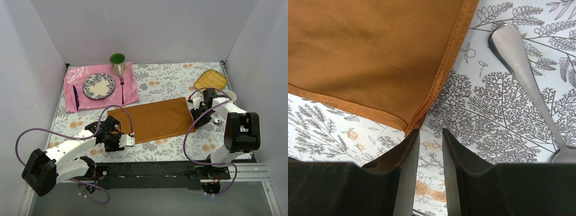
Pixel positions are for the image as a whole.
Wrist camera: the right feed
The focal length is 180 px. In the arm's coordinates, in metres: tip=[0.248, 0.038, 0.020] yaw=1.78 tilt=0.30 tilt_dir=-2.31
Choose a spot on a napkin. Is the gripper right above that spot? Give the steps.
Napkin: at (373, 49)
Going straight down, the gripper lands at: (432, 123)
Offset right in the picture: about -0.041 m
Offset up in the picture: about 0.065 m
Picture right, in the arm's axes = (cos(yaw), sin(yaw)) = (cos(1.78), sin(1.78)) = (-0.208, 0.978)
Picture up, in the arm's axes = (-sin(yaw), cos(yaw)) = (-0.978, -0.208)
Move = offset right * picture right + offset up * picture up = -0.041 * (-0.208, 0.978) + 0.065 * (-0.978, -0.208) = (-0.055, -0.054) m
New position = tip + move = (0.248, 0.038) + (-0.055, -0.054) = (0.193, -0.016) m
Length of the move = sqrt((-0.055)^2 + (-0.054)^2) = 0.077 m
Lined up (within 0.02 m)? 0.077 >= 0.02, so no
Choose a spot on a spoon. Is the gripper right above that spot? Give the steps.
Spoon: at (513, 54)
Going straight down, the gripper lands at: (432, 123)
Offset right in the picture: about 0.051 m
Offset up in the picture: about 0.067 m
Picture right, in the arm's axes = (cos(yaw), sin(yaw)) = (cos(1.78), sin(1.78)) = (-0.208, 0.978)
Picture up, in the arm's axes = (-sin(yaw), cos(yaw)) = (-0.978, -0.208)
Move = offset right * picture right + offset up * picture up = 0.051 * (-0.208, 0.978) + 0.067 * (-0.978, -0.208) = (-0.076, 0.036) m
New position = tip + move = (0.248, 0.038) + (-0.076, 0.036) = (0.172, 0.074) m
Length of the move = sqrt((-0.076)^2 + 0.036^2) = 0.084 m
Lined up (within 0.02 m)? 0.084 >= 0.02, so no
